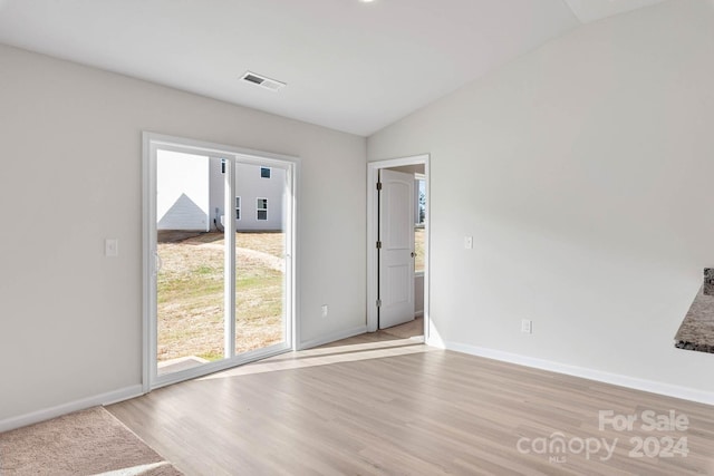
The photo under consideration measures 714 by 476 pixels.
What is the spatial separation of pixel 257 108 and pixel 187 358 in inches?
94.9

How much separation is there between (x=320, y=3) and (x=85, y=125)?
1.87 m

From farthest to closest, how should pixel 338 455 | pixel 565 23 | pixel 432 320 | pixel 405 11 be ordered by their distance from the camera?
pixel 432 320 → pixel 565 23 → pixel 405 11 → pixel 338 455

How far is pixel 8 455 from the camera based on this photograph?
240 centimetres

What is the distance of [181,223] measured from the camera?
11.8ft

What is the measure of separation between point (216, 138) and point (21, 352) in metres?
2.15

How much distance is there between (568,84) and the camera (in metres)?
3.76

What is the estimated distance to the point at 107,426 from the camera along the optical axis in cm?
276

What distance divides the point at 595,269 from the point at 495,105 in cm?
182

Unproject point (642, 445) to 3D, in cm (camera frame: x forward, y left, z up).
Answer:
(256, -175, -127)

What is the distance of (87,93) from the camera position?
9.86 ft

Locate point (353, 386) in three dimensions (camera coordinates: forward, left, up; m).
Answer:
(3.51, 0.03, -1.24)

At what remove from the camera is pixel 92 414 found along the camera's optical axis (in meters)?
2.92

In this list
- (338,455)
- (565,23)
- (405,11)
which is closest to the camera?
(338,455)

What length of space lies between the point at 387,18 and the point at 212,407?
314 centimetres

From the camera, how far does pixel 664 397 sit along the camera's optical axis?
10.7ft

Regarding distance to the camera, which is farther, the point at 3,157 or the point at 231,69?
the point at 231,69

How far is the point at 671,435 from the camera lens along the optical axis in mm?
2688

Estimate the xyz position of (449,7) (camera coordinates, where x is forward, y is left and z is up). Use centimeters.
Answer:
(307, -68, 170)

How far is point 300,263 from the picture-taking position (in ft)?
14.9

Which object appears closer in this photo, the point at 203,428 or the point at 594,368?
the point at 203,428

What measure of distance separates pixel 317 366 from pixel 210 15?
3.03m
